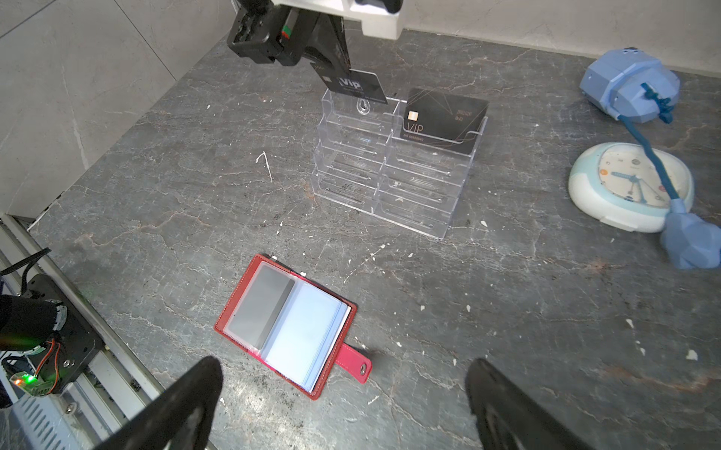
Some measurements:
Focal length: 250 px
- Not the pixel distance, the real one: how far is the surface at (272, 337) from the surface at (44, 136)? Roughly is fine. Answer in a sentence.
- As the crow flies, the surface at (272, 337) to the surface at (44, 136) is 64 cm.
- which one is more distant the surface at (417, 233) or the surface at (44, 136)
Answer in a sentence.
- Given the surface at (417, 233) and the surface at (44, 136), the farther one from the lens is the surface at (44, 136).
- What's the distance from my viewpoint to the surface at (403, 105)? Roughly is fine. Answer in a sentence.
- The surface at (403, 105) lies at roughly 30 cm from the camera.
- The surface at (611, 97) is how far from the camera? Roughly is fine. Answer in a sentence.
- From the viewpoint of this photo, the surface at (611, 97) is 32 cm away.
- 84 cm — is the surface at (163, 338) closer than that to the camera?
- yep
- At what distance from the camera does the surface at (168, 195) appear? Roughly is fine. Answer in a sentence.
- The camera is separated from the surface at (168, 195) by 45 cm.
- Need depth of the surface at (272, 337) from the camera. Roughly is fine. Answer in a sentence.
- The surface at (272, 337) lies at roughly 31 cm from the camera.
